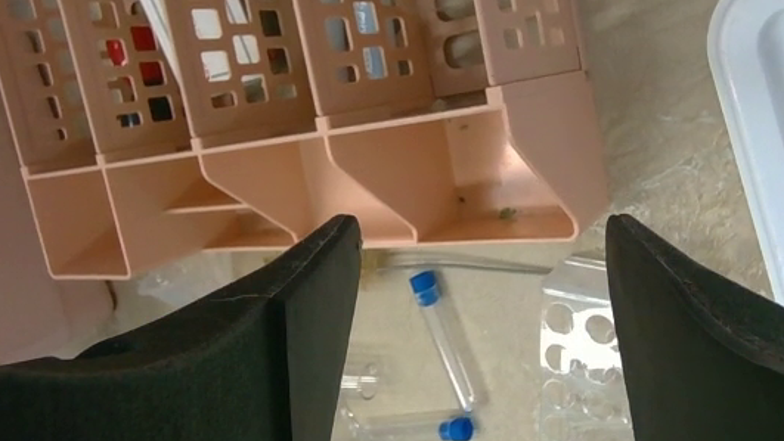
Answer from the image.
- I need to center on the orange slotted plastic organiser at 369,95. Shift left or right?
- Left.
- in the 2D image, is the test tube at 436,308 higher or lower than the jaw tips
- Lower.
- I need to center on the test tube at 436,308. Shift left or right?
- Left.
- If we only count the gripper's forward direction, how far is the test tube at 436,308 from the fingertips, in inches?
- Approximately 3.1 inches.
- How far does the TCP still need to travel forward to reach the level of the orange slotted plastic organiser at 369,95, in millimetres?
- Approximately 118 millimetres.
